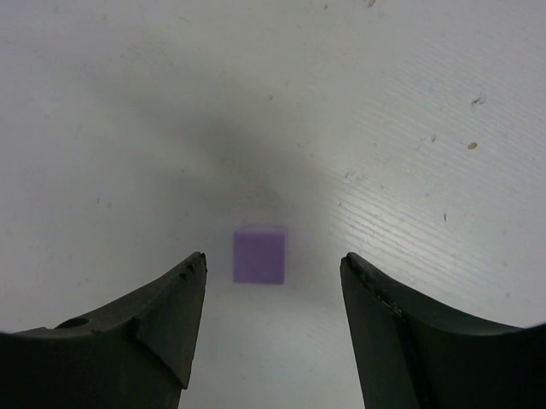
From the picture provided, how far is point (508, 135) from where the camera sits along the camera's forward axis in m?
0.207

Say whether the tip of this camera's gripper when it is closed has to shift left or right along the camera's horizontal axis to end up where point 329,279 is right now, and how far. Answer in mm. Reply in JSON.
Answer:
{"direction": "right", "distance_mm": 36}

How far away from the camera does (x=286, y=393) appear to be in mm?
225

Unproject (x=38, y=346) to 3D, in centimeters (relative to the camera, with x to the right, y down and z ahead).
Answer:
(-3.2, 1.9, 4.5)

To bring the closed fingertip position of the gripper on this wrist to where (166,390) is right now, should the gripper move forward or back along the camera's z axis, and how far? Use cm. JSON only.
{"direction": "back", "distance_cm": 5.3}

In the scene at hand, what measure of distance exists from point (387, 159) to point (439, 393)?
6.51 inches

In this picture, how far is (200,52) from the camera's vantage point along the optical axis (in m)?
0.208

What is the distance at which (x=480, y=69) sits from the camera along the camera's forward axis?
0.204 m

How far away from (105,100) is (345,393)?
24.8cm

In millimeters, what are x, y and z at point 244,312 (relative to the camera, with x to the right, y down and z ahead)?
(-22, 70, 221)

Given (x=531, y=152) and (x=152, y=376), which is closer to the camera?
(x=152, y=376)

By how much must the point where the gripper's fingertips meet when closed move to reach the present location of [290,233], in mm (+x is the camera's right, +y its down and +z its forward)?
(11, -6, 67)

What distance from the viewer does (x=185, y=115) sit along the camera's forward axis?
0.694ft

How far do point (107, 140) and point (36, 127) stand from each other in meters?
0.048

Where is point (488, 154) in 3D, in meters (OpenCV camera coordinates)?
(0.132, -0.033, 0.208)

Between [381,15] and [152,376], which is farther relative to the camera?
[381,15]

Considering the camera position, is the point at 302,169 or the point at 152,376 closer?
the point at 152,376

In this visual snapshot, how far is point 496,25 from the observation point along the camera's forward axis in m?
0.202

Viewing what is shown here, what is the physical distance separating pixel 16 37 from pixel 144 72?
0.084m

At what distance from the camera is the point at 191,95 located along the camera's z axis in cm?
21.0

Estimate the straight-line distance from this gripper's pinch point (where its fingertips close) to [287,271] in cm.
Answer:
7.2

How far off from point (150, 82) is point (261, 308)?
162 millimetres

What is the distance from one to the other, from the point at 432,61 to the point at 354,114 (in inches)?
2.25

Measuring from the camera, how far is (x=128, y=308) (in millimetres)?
86

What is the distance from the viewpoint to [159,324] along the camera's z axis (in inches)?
3.55
